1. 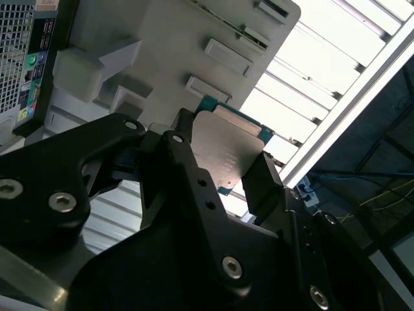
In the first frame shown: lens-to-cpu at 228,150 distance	14.3 cm
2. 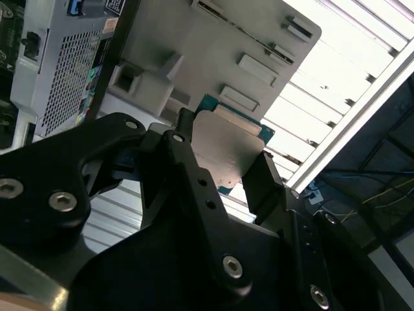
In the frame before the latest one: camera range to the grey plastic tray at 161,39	29.1 cm
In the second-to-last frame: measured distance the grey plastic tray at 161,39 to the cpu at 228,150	20.6 cm
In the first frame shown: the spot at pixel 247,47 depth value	29.2 cm
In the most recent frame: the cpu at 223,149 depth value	14.3 cm
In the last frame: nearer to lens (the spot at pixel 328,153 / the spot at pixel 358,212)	the spot at pixel 328,153
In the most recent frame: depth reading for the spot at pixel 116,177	10.2 cm
